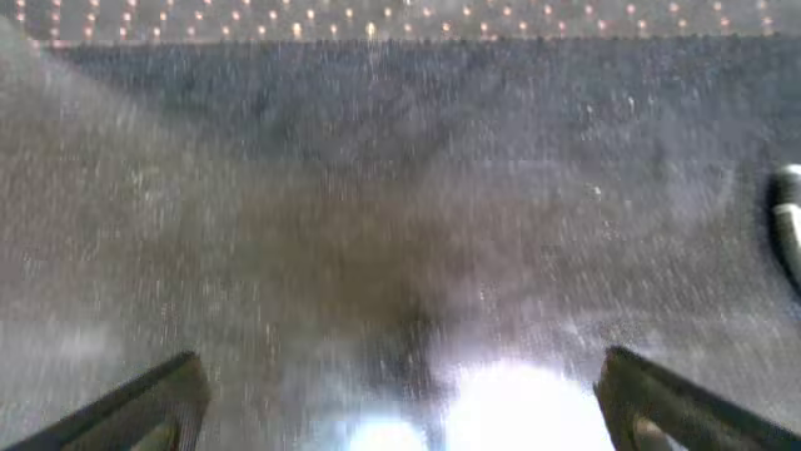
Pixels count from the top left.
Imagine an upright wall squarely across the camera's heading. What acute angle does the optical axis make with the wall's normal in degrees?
77
